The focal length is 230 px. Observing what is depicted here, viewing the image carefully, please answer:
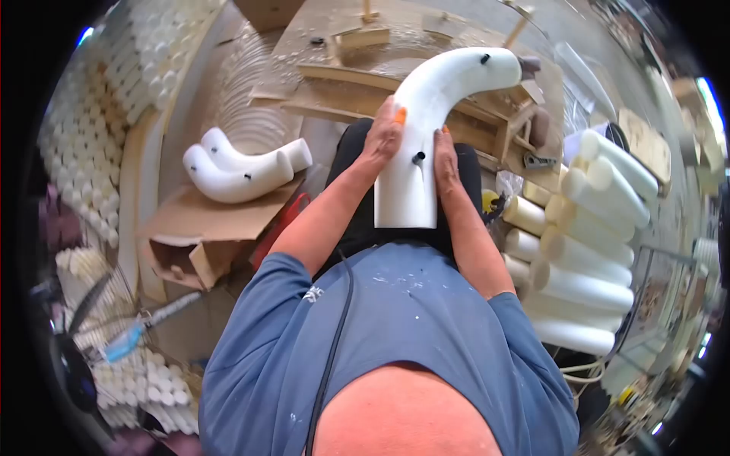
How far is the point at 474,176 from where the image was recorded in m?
0.52

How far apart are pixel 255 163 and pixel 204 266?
41.9cm

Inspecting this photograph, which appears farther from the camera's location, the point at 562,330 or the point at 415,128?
the point at 562,330

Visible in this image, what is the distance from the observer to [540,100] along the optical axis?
1.765 ft

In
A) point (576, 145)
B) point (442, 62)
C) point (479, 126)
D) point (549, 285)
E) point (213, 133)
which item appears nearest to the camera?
point (442, 62)

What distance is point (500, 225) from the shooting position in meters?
1.03

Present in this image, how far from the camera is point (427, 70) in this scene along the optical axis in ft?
1.38

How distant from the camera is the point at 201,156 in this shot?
78.0 cm

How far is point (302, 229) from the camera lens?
33.6 centimetres

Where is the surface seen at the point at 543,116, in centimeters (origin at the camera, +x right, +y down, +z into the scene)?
(56.0, -41.7, 59.2)

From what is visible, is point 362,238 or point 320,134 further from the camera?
point 320,134

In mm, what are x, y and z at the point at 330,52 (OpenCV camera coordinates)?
(-172, -597, 570)

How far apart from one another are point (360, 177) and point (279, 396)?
1.073 ft

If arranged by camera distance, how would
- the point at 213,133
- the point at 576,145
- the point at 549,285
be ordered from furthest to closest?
the point at 576,145 → the point at 213,133 → the point at 549,285

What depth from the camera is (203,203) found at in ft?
2.57

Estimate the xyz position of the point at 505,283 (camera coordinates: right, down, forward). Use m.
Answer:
(0.216, 0.086, 0.367)

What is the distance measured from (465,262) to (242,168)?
2.683ft

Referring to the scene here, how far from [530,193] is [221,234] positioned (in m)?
1.31

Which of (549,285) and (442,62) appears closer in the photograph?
(442,62)

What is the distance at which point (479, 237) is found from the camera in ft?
1.32

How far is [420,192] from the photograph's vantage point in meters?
0.43

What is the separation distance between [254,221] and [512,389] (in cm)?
77.6

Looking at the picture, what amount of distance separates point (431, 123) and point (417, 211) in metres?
0.18
